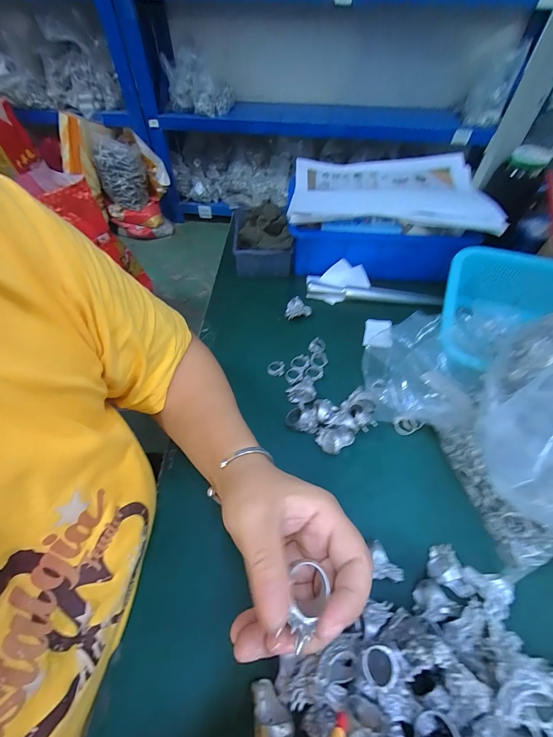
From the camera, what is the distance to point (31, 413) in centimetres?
15.1

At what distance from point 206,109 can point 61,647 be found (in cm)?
264.1

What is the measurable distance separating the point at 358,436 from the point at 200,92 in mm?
2660

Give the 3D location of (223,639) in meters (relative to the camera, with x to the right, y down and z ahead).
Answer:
(-0.044, 0.225, 0.247)

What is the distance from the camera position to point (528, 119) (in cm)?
40.6

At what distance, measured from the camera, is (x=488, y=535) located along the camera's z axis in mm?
287

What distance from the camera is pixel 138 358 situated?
226 millimetres

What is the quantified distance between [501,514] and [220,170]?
245.8cm

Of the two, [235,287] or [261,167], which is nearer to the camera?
[235,287]

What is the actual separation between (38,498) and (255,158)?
2350 mm

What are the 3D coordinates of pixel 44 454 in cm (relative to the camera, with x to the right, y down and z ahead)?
(-12.3, 4.6, 15.8)

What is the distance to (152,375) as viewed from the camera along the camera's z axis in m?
0.255

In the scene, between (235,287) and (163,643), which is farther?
(235,287)

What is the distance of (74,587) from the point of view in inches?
7.35

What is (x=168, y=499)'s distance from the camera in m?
0.303

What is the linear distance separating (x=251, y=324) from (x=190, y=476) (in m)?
0.237

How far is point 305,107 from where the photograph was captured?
2.016 meters

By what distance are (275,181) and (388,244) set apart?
190.3 centimetres

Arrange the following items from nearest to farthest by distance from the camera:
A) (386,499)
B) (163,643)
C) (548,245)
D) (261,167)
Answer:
(163,643)
(386,499)
(548,245)
(261,167)

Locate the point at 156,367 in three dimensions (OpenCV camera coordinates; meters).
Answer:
(-0.102, -0.001, 0.254)

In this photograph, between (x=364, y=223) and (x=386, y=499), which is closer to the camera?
(x=386, y=499)

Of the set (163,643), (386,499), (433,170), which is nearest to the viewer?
(163,643)

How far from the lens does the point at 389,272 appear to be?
49.2cm
